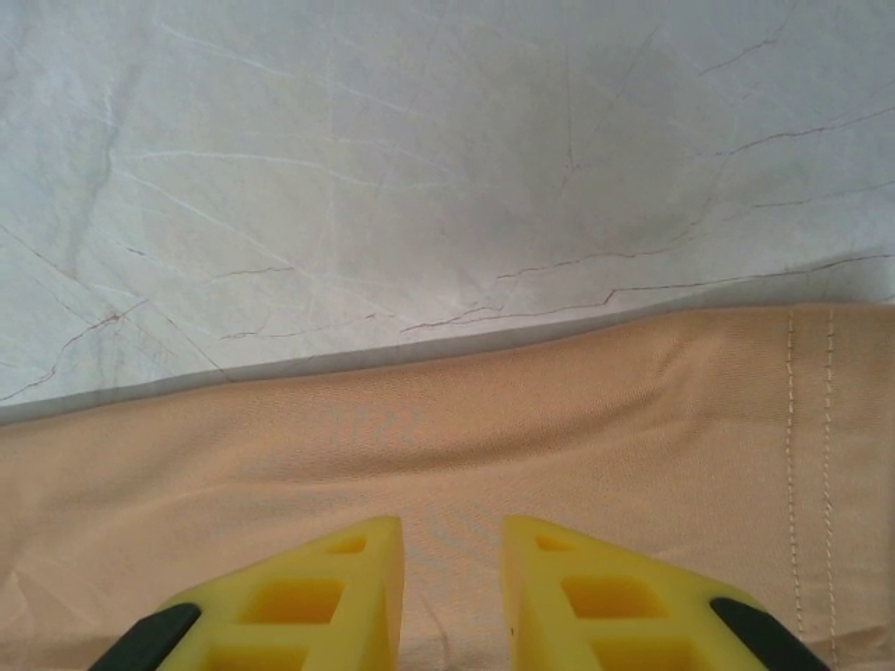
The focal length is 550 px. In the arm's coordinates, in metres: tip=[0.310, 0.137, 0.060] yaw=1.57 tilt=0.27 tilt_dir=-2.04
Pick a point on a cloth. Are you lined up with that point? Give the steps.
Cloth: at (713, 441)
Where the gripper would land: (495, 412)
Error right in the image: about 0.052 m
Error up in the image: about -0.002 m
Image right, in the arm's axes = (cos(yaw), sin(yaw)) = (cos(1.57), sin(1.57)) = (0.001, 1.000)
Image up, in the arm's axes = (-sin(yaw), cos(yaw)) = (-1.000, 0.001)
Move = error right * image right + error up * image up = 0.052 * (0.001, 1.000) + (-0.002) * (-1.000, 0.001) = (0.002, 0.052) m
New position = tip + move = (0.310, 0.137) + (0.002, 0.052) = (0.312, 0.189) m
Length of the move = sqrt(0.002^2 + 0.052^2) = 0.052 m
Lined up (within 0.02 m)? 0.052 >= 0.02, so no
